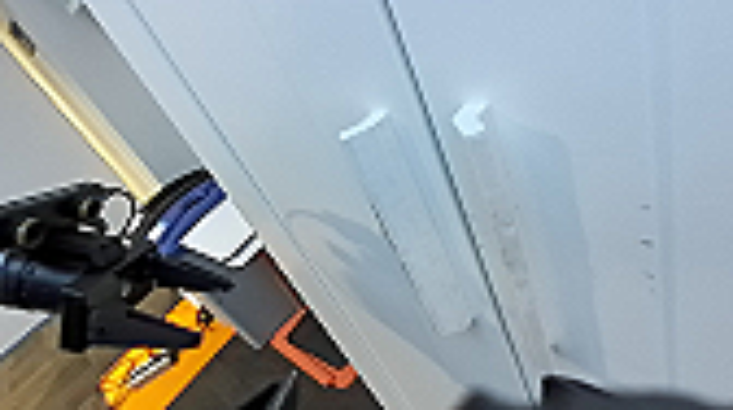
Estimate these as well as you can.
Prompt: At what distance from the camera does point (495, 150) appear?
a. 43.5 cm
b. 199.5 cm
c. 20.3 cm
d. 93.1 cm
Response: c

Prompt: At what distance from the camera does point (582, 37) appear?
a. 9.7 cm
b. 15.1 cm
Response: b

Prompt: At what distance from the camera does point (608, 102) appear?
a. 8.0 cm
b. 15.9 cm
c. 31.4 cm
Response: b

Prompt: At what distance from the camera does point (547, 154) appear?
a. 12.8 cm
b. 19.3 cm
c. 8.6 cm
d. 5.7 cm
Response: b

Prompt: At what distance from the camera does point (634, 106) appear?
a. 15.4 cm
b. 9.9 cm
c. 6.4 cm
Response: a

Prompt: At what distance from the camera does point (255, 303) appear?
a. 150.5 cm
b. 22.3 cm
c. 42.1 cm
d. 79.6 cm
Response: a

